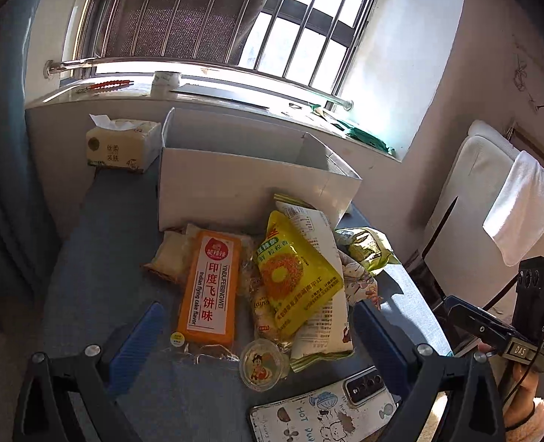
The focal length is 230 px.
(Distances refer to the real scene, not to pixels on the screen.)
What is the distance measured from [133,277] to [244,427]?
19.0 cm

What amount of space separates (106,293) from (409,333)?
1.338ft

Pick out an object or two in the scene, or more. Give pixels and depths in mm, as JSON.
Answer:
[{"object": "tissue box", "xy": [123, 145], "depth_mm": 327}, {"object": "phone case", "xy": [320, 420], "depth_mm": 146}, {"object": "orange packet", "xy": [208, 286], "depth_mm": 215}]

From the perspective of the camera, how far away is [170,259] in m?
0.230

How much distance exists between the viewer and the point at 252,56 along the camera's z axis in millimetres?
757

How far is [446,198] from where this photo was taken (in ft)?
2.209

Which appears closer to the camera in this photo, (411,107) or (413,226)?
(411,107)

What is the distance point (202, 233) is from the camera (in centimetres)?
25.5

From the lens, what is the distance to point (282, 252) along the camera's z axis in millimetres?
230

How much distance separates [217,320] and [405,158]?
83.0cm

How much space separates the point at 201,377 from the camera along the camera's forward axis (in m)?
0.161

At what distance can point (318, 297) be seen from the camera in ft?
0.596

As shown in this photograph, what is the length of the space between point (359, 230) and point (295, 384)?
264mm

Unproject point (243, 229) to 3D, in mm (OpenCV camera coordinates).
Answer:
(-39, 11, 318)

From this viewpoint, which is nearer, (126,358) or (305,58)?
(126,358)

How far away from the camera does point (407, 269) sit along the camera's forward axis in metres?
1.291

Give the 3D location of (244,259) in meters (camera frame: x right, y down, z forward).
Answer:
(-0.032, 0.045, 0.268)

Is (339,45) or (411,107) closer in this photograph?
(411,107)
